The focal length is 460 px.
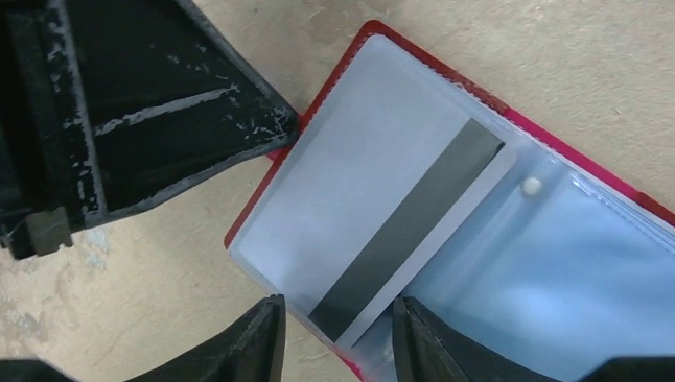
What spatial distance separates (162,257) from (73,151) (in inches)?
4.62

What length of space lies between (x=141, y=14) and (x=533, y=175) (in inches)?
4.46

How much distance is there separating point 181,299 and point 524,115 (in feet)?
0.513

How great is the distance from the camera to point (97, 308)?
221 millimetres

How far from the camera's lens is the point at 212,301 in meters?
0.191

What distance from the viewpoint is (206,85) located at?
0.128 m

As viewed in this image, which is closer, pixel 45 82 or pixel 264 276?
pixel 45 82

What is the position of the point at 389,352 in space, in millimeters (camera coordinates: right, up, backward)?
(18, -55, -153)

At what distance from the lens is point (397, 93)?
147mm

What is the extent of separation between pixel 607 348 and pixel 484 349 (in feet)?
0.174

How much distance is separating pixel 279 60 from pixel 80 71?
3.48 inches

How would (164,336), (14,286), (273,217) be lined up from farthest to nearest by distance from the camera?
(14,286)
(164,336)
(273,217)

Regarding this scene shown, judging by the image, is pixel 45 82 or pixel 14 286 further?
pixel 14 286

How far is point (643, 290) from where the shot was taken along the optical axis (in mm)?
120

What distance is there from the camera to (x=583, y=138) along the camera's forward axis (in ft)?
0.437

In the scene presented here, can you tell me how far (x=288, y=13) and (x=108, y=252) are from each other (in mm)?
141

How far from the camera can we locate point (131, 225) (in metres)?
0.212

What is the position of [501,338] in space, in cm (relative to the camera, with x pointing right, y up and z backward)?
(4.9, -4.5, -13.4)

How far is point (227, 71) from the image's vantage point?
0.433ft

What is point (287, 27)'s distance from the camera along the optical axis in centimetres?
17.9

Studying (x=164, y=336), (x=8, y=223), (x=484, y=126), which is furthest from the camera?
(x=164, y=336)

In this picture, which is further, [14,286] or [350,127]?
[14,286]

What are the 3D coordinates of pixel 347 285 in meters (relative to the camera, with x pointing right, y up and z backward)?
(0.003, -0.032, -0.153)
